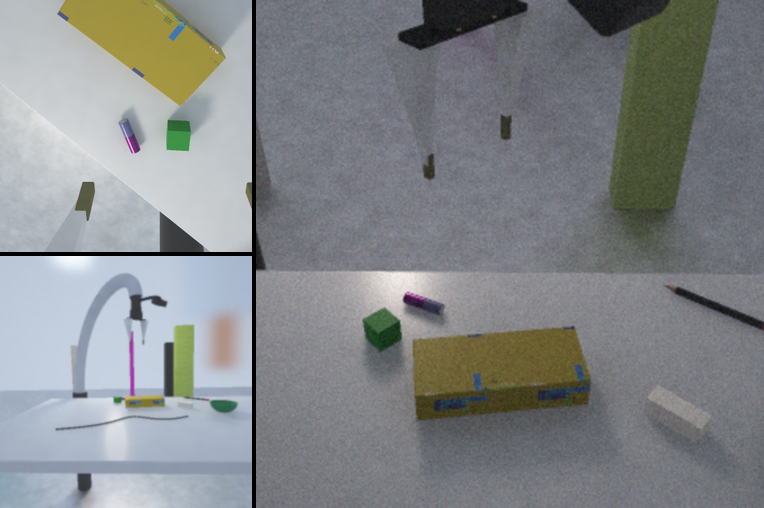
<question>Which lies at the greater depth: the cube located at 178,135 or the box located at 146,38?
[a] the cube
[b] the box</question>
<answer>a</answer>
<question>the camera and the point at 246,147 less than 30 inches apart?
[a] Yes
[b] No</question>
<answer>a</answer>
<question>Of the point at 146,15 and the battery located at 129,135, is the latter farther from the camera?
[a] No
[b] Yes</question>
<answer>b</answer>
